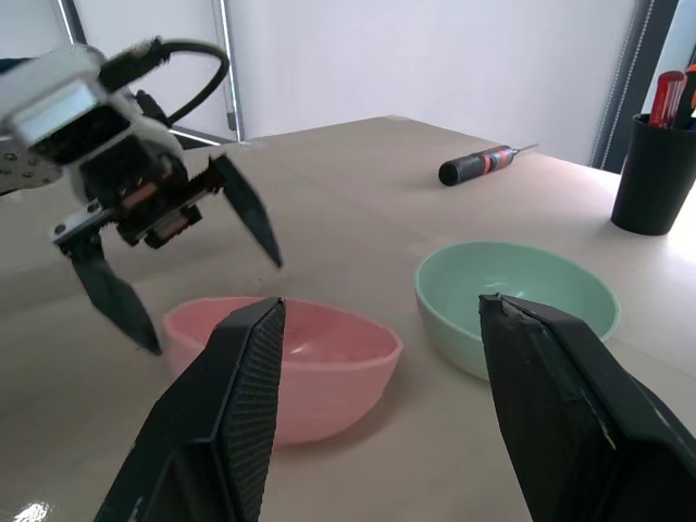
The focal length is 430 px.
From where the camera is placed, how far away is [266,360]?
0.082 m

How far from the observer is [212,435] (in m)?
0.058

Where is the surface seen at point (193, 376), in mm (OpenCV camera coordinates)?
(-24, 18, 68)

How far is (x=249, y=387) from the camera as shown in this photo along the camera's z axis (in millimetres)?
70

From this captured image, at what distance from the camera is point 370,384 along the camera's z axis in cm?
22.1

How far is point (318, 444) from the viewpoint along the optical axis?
235 millimetres

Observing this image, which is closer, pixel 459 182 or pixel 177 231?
pixel 177 231

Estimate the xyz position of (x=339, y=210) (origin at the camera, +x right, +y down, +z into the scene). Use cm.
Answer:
(-0.3, -6.1, 51.2)

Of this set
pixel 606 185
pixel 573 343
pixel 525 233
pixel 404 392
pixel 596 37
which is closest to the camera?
pixel 573 343

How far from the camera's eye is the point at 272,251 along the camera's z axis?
0.928 ft

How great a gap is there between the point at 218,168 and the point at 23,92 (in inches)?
4.04

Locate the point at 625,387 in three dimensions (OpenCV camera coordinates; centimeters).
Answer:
(4.1, 1.8, 6.1)

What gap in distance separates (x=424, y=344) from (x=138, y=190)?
20.9 centimetres

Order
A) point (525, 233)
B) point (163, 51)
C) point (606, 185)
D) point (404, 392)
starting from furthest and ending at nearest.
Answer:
1. point (606, 185)
2. point (525, 233)
3. point (404, 392)
4. point (163, 51)

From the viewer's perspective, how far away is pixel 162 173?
0.772ft

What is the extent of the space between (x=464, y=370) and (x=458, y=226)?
0.233 metres

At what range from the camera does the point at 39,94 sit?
18.2cm

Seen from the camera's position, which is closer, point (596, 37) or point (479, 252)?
point (479, 252)

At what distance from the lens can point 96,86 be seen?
0.192 metres

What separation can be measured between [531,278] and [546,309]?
0.274m

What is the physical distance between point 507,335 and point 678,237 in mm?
493

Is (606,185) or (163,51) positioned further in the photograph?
(606,185)

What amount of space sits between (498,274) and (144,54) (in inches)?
11.14
